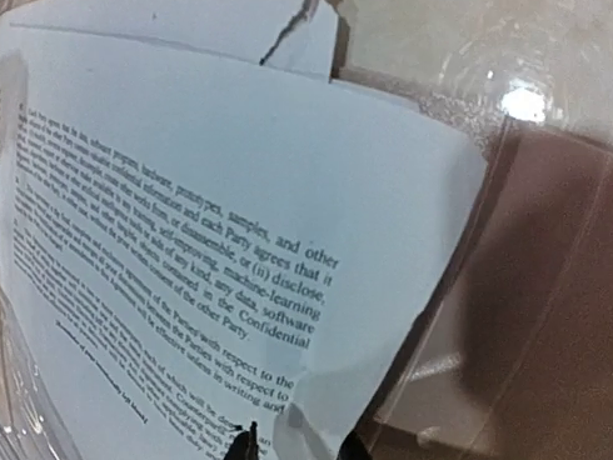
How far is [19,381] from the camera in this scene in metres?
0.229

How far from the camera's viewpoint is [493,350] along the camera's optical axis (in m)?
0.085

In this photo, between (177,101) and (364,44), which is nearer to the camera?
(364,44)

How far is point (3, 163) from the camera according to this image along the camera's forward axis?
196mm

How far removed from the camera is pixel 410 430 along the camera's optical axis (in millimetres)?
97

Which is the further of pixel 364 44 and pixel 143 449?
pixel 143 449

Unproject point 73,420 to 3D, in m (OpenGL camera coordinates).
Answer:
(-0.124, -0.102, -0.189)

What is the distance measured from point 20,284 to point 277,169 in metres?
0.186

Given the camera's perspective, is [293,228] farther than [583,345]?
Yes

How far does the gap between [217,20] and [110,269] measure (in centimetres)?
9.5

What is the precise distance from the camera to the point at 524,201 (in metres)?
0.079

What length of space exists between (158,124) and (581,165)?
0.375 feet

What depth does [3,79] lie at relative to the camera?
18.9cm

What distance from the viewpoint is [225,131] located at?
0.110m

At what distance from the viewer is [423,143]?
0.086 m

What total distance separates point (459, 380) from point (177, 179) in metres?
0.094

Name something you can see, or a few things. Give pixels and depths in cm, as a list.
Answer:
- brown folder (564, 308): 7.7 cm
- top sheet (203, 219): 11.7 cm

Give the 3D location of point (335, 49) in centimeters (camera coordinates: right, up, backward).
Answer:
(0.7, 4.3, -9.6)
